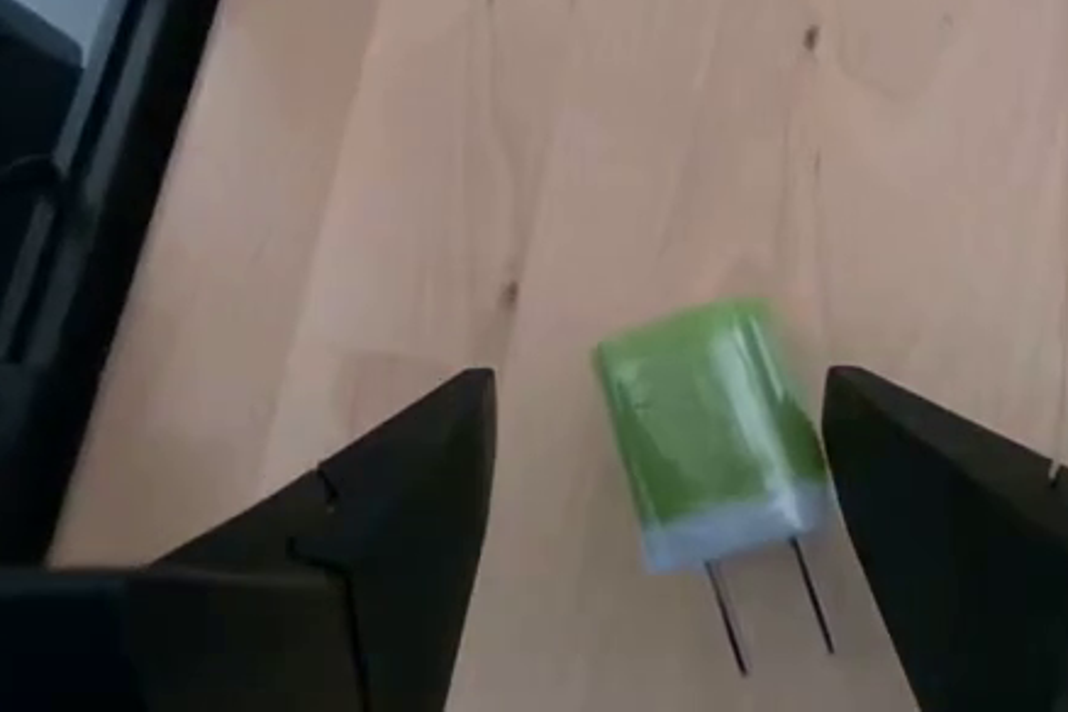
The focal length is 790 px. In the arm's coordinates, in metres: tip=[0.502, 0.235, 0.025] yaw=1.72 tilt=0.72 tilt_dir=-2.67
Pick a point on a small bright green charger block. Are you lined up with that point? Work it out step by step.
Small bright green charger block: at (713, 427)
Where the gripper would land, going straight down: (672, 404)
Gap right in the picture ≈ 0.006 m
Gap up in the picture ≈ -0.003 m
Picture right, in the arm's axes = (cos(yaw), sin(yaw)) = (cos(1.72), sin(1.72)) = (-0.149, 0.989)
Picture up, in the arm's axes = (-sin(yaw), cos(yaw)) = (-0.989, -0.149)
Move = gap right · picture right + gap up · picture up = 0.006 · (-0.149, 0.989) + (-0.003) · (-0.989, -0.149) = (0.002, 0.006) m
Target = tip + move = (0.502, 0.235) + (0.002, 0.006) = (0.504, 0.241) m
Length of the move = √(0.002² + 0.006²) = 0.006 m
Lined up (within 0.02 m)? 0.006 < 0.02, so yes
